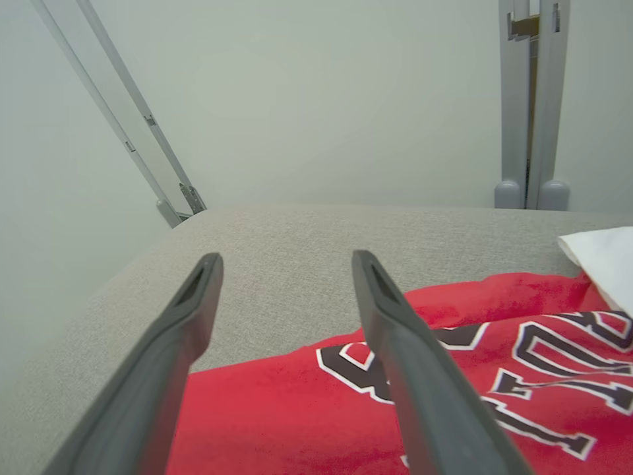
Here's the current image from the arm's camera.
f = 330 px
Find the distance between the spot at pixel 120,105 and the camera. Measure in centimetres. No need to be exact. 97
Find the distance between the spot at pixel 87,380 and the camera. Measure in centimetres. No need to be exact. 32
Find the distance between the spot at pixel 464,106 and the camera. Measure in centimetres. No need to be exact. 57
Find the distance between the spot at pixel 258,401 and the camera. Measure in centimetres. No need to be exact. 21
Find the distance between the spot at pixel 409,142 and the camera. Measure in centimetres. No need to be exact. 65
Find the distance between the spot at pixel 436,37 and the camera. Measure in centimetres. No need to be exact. 52
